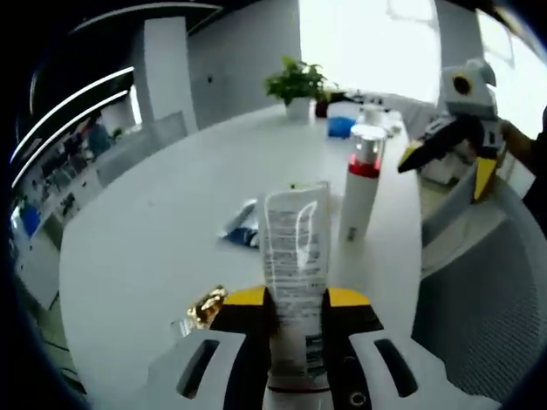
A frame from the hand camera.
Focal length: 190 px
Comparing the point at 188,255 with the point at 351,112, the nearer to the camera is the point at 188,255.
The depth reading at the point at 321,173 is 43.1 centimetres.
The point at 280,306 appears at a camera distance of 9.5 centimetres.
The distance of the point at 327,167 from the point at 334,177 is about 5.2 centimetres.
